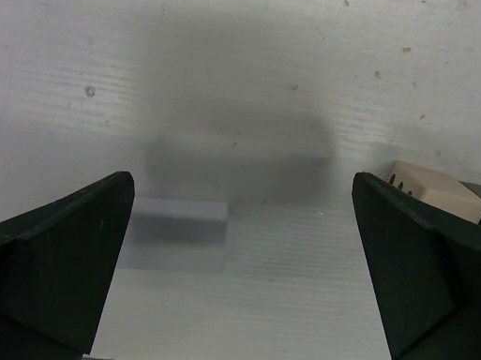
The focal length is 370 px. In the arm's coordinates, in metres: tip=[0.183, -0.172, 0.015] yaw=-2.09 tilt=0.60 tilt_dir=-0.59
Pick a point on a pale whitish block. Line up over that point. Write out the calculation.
Pale whitish block: pixel (435, 188)
Where the gripper would land: (238, 179)
Offset right in the image ≈ 0.080 m
Offset up in the image ≈ 0.004 m
Image right, in the arm's axes = (cos(yaw), sin(yaw)) = (cos(-2.09), sin(-2.09)) = (-0.496, -0.868)
Image up, in the arm's axes = (-sin(yaw), cos(yaw)) = (0.868, -0.496)
Move = offset right · image right + offset up · image up = 0.080 · (-0.496, -0.868) + 0.004 · (0.868, -0.496) = (-0.036, -0.071) m
Goal = tip + move = (0.183, -0.172) + (-0.036, -0.071) = (0.147, -0.243) m
Distance to move = √((-0.036)² + (-0.071)²) = 0.080 m
Lined up before the move (within 0.02 m)? 0.080 ≥ 0.02, so no
